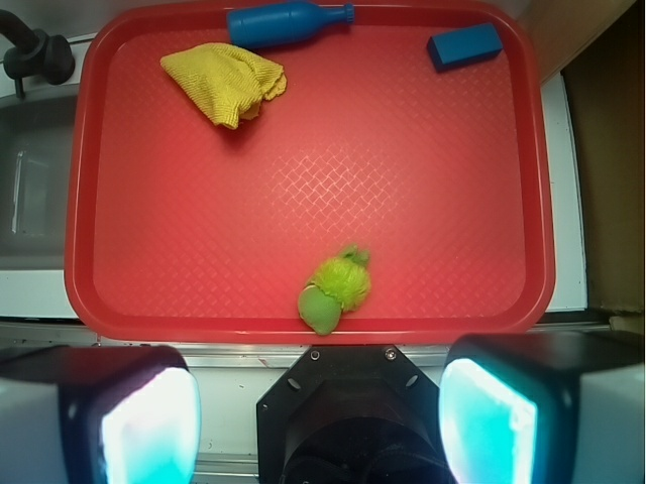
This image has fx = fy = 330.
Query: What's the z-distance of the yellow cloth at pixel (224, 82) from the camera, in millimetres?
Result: It's roughly 267 millimetres from the lens.
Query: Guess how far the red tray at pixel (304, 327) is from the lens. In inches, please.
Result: I'd say 10.9 inches.
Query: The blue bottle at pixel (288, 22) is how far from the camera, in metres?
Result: Somewhere near 0.281 metres.
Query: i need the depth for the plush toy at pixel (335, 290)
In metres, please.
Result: Looks like 0.261 metres.
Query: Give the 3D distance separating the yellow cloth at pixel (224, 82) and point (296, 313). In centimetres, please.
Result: Just about 20.1 centimetres.
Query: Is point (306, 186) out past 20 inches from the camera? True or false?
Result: false
